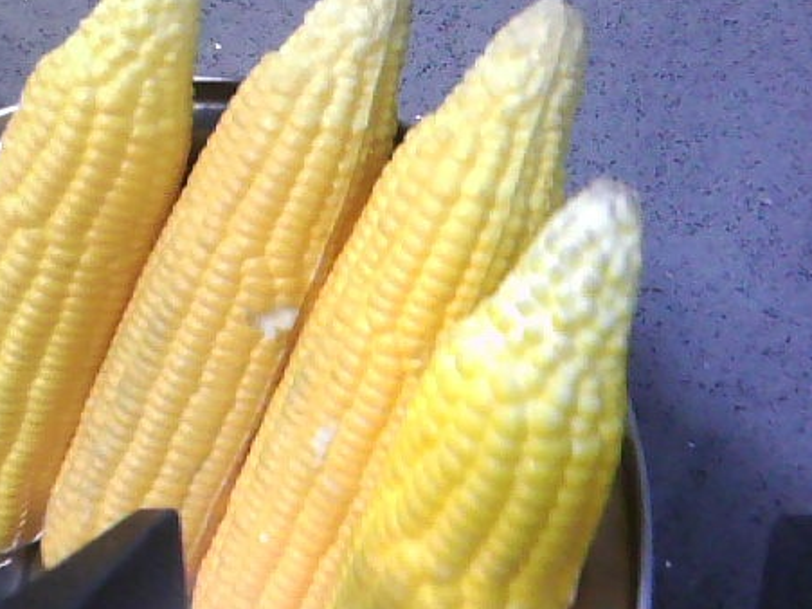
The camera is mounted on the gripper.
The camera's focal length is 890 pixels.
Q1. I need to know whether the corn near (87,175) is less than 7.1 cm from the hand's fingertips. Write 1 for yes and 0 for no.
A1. 0

